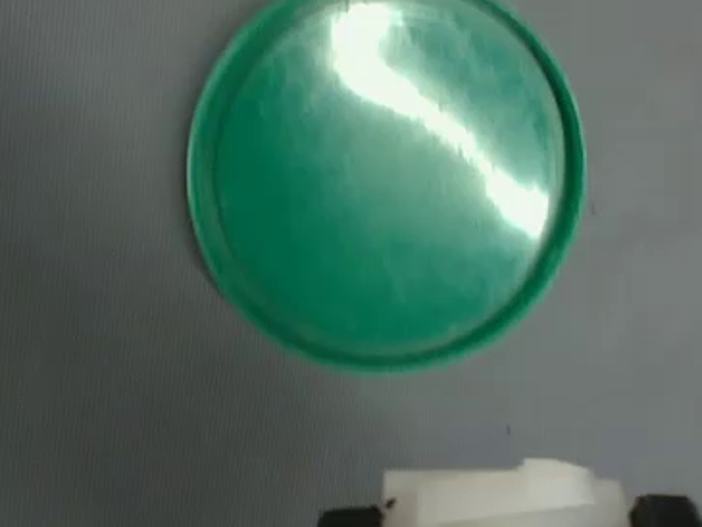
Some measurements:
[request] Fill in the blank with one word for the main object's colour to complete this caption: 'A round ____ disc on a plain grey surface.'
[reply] Green
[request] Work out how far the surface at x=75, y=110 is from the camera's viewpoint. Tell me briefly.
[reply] Close to 10.0 inches.
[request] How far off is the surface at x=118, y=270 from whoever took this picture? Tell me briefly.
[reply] 10.2 inches, roughly.
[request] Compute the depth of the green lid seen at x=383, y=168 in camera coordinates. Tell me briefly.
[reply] Maybe 10.1 inches.
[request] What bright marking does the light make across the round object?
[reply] A wavy white streak of glare
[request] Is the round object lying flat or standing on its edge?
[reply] It is lying flat on the surface.
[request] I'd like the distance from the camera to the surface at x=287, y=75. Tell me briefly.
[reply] Close to 9.9 inches.
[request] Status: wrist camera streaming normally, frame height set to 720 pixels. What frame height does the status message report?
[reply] The reported frame height is 720 pixels.
